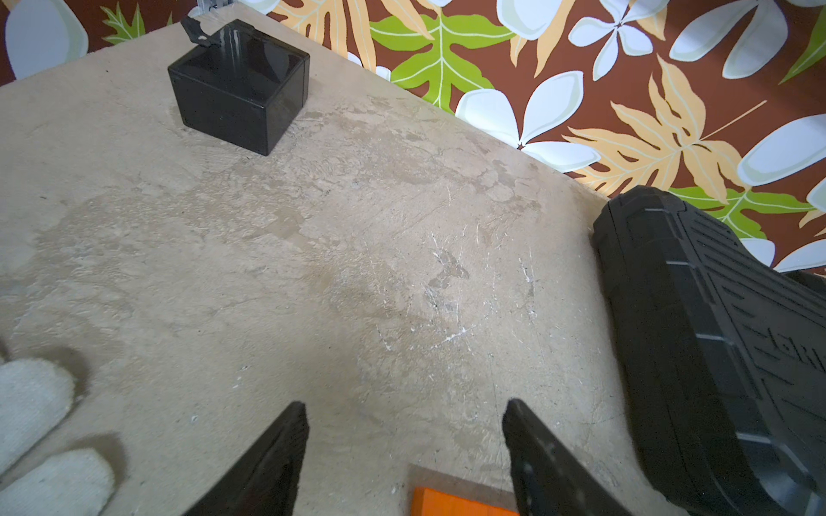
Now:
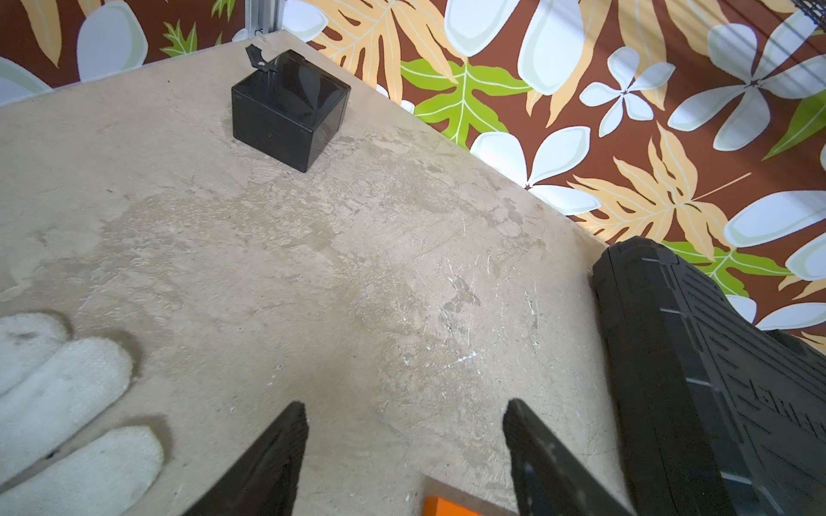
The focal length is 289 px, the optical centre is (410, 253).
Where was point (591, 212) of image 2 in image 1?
[591, 165]
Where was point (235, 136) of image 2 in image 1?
[186, 123]
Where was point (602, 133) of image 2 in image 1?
[596, 76]
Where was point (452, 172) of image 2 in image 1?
[434, 139]
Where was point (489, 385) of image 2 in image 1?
[481, 362]
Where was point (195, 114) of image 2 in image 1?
[140, 104]
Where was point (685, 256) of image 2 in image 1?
[694, 202]
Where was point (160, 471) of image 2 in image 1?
[112, 493]
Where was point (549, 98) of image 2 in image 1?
[534, 43]
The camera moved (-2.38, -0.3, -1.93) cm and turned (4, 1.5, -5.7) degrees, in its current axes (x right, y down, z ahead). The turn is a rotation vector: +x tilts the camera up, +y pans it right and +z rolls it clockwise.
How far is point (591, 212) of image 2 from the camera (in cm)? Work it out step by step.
Same point in image 1: (591, 165)
Lens distortion: small
With the camera's turn undone = (591, 165) rotated by (-4, -1.5, 5.7) degrees = (584, 205)
Parallax in x = 584 - 591 = -7 px, too small to triangulate
Depth by eye ≈ 49.2 cm
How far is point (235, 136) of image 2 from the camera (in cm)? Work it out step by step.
Same point in image 1: (186, 123)
Lens distortion: small, but non-square pixels can throw off triangulation
Depth by eye ≈ 25.9 cm
